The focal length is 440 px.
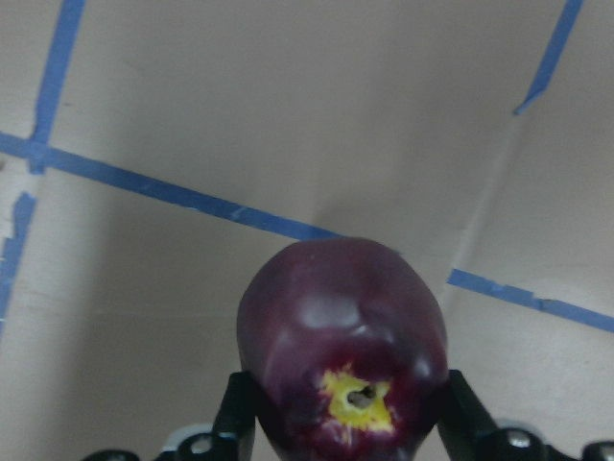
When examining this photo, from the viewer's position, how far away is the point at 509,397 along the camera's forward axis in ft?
0.953

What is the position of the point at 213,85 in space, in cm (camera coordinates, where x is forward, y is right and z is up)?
(22.5, -4.9, 7.4)

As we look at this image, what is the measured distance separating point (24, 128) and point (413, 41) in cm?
20.2

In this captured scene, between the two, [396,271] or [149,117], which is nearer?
[396,271]

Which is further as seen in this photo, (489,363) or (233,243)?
(489,363)

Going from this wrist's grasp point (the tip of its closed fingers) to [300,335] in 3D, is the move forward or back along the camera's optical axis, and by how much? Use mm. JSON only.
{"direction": "back", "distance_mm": 24}

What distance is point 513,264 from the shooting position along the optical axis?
0.271m

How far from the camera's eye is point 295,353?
13.5 cm

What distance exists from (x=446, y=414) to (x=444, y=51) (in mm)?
186

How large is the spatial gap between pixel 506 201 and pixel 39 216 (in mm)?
256

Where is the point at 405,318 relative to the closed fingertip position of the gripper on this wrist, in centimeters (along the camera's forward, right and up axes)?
(-2.0, 1.8, 3.0)

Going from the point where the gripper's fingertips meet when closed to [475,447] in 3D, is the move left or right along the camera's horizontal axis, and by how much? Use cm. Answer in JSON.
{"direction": "right", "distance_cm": 2.7}

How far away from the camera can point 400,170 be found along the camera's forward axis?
24.8 cm

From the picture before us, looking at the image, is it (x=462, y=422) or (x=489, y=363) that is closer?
(x=462, y=422)

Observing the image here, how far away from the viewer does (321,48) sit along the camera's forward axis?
0.751 feet

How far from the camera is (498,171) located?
0.842 feet

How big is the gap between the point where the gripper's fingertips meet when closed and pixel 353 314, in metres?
0.040

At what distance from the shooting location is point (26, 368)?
0.796 feet

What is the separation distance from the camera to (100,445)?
25.8 cm

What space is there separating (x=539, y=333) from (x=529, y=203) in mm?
86

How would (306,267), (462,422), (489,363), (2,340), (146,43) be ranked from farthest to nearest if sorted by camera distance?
(489,363)
(2,340)
(146,43)
(306,267)
(462,422)

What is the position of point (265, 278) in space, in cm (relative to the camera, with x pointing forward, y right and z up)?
(16.4, -1.6, -1.7)

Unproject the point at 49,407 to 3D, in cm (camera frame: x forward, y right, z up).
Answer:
(24.9, -14.6, -9.8)

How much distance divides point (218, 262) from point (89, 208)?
71mm

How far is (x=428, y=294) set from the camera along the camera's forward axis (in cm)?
16.7

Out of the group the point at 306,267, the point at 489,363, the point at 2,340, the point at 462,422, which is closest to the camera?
the point at 462,422

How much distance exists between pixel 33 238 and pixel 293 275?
0.156 meters
